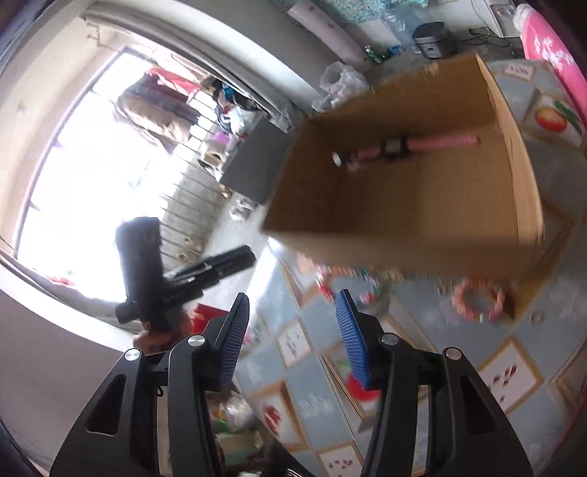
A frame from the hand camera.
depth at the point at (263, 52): 1269mm
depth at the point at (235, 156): 1533mm
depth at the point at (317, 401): 285mm
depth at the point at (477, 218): 217mm
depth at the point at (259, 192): 1728mm
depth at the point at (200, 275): 231mm
